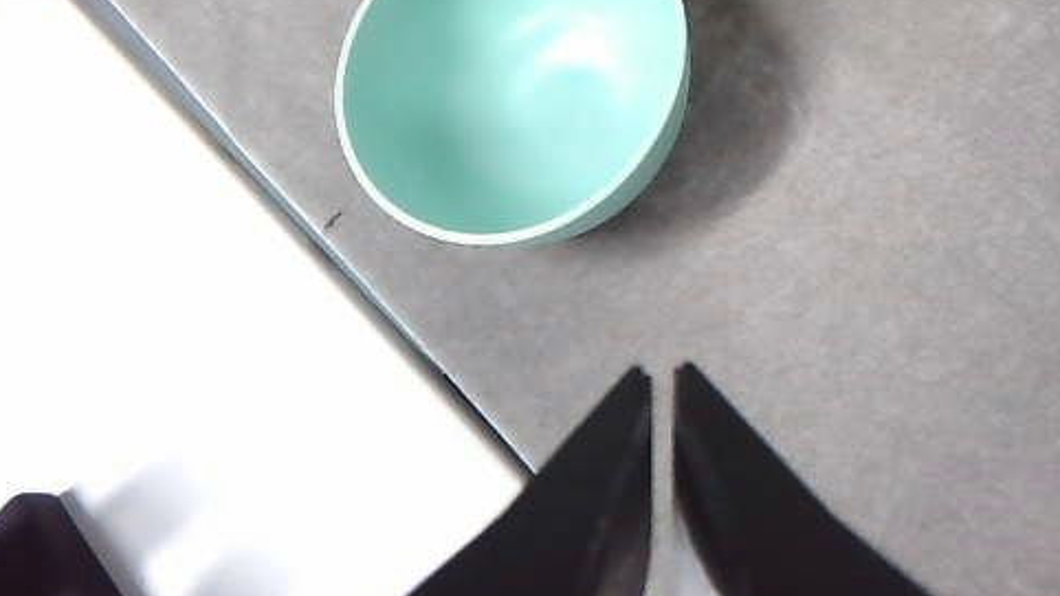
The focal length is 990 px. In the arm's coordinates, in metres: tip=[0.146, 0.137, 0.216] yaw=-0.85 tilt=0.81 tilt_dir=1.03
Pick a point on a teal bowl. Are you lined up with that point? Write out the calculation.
Teal bowl: pixel (515, 62)
Where the gripper would land, going straight down: (856, 500)
Gap right in the picture ≈ -0.113 m
Gap up in the picture ≈ 0.156 m
Picture right, in the arm's axes = (cos(yaw), sin(yaw)) = (cos(-0.85), sin(-0.85)) = (0.660, -0.751)
Picture up, in the arm's axes = (-sin(yaw), cos(yaw)) = (0.751, 0.660)
Move = gap right × picture right + gap up × picture up = -0.113 × (0.660, -0.751) + 0.156 × (0.751, 0.660) = (0.043, 0.188) m
Target = tip + move = (0.146, 0.137) + (0.043, 0.188) = (0.189, 0.325) m
Distance to move = √(0.043² + 0.188²) = 0.193 m
Lined up (within 0.02 m)? 0.193 ≥ 0.02, so no
